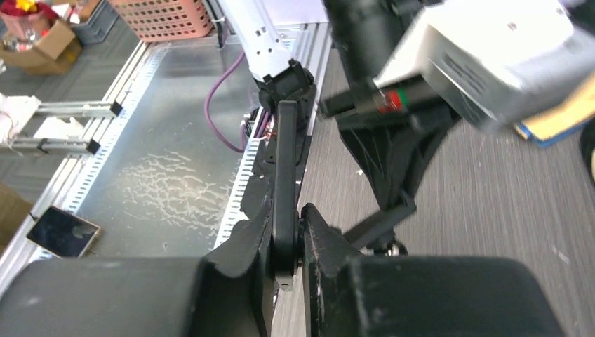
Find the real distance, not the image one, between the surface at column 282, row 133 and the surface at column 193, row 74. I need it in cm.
~74.9 centimetres

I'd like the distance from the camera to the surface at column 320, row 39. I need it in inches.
~28.8 inches

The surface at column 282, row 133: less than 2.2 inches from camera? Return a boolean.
false

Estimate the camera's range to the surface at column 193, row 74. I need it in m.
~0.773 metres

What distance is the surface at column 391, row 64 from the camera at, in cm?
~14.9 centimetres

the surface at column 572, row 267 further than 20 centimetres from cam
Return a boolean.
true

